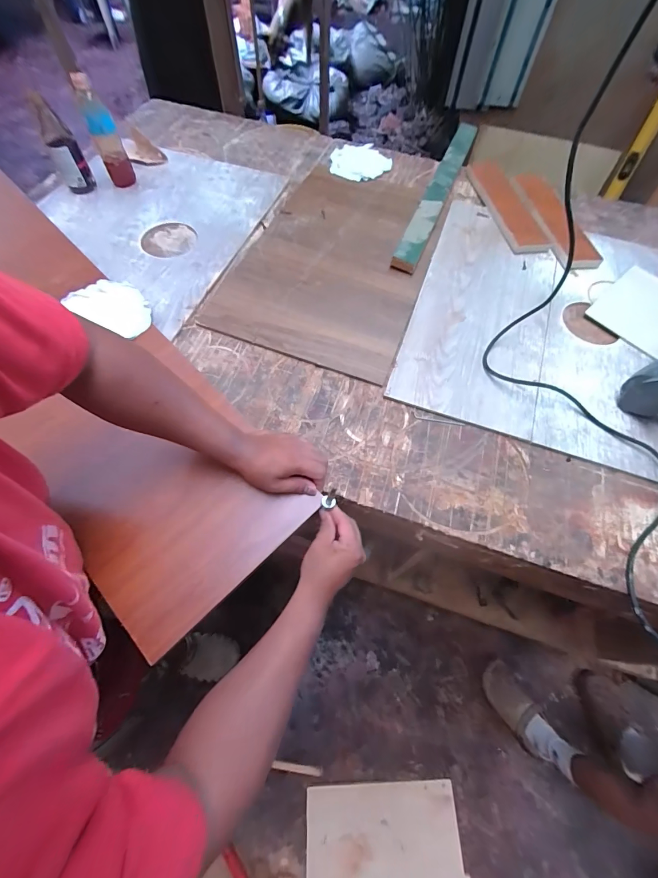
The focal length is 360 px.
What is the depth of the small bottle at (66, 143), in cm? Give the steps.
Endpoints: (35, 92), (84, 194)
True size ≈ 24.0 cm
Apparent size = √((84 - 35)² + (194 - 92)²) = 113 px
Distance from the camera = focal length × true size / apparent size = 360 × 24.0 / 113 = 76.5 cm
